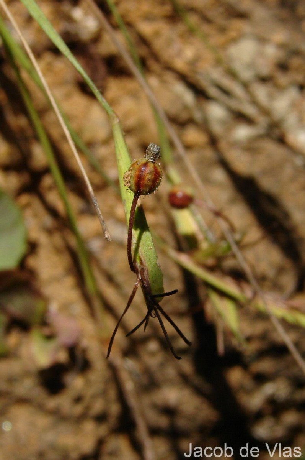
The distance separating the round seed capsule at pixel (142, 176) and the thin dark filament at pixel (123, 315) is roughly 1.5 centimeters.
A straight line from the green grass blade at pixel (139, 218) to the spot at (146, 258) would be 0.5 centimeters long.
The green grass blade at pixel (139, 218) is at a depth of 6.6 centimeters.
